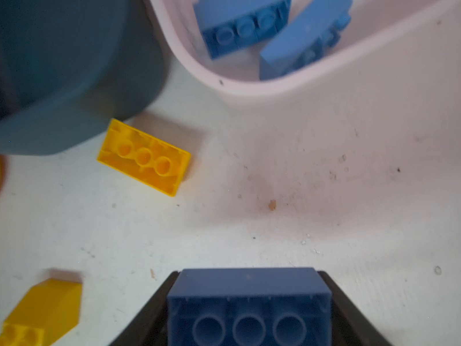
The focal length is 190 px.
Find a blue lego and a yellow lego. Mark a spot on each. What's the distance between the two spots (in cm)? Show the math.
Blue lego: pixel (252, 306), depth ≈ 7.3 cm
Yellow lego: pixel (137, 154), depth ≈ 14.0 cm
Difference across the image ≈ 10.0 cm
Depth difference = 14.0 − 7.3 = 6.7 cm
Distance = √(difference across the image² + depth difference²) = √(10.0² + 6.7²) = 12.0 cm
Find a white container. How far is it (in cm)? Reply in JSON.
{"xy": [241, 91], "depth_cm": 9.1}
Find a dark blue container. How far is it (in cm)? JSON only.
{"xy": [75, 55], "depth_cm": 16.8}
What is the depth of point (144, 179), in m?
0.138
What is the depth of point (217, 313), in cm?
7.2
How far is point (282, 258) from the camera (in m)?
0.150
